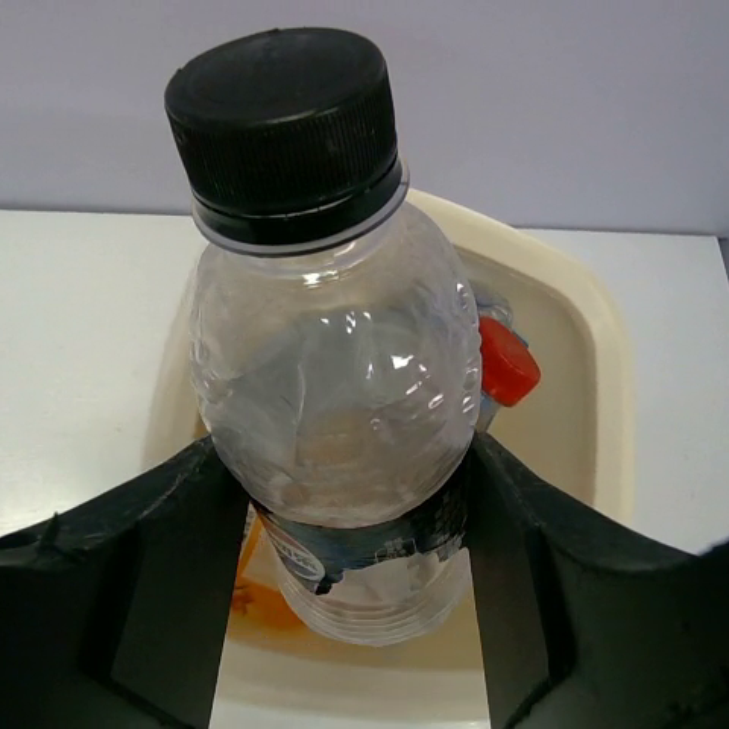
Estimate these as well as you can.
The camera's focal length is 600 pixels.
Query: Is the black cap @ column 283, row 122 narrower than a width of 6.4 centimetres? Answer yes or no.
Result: Yes
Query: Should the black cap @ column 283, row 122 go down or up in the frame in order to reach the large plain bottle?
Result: down
